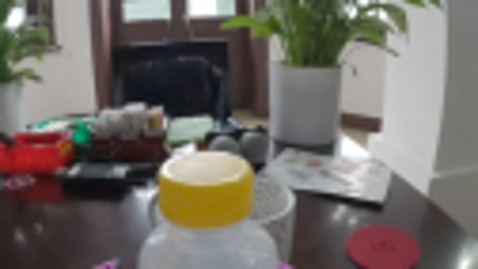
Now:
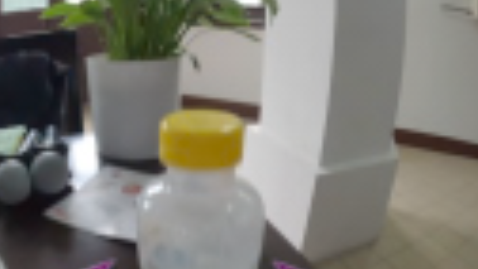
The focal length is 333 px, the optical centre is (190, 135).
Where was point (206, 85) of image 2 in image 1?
hidden
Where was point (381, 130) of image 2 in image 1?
out of view
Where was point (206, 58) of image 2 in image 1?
hidden
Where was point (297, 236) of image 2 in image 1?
hidden
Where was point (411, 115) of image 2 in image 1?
out of view
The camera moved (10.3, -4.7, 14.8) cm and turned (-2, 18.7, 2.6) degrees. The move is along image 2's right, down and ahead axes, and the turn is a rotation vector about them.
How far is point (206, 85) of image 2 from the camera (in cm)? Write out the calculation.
Match in image 1: hidden, so can't triangulate
Depth by eye ≈ 338.6 cm
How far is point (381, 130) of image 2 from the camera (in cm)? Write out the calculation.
Match in image 1: out of view, so can't triangulate
Depth by eye ≈ 117.0 cm
